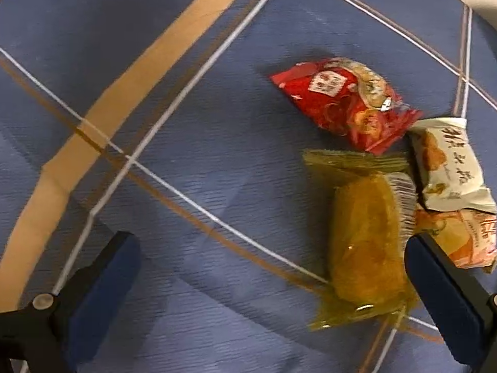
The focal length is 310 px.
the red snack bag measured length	3.0 inches
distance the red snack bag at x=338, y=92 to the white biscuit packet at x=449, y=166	3.7 inches
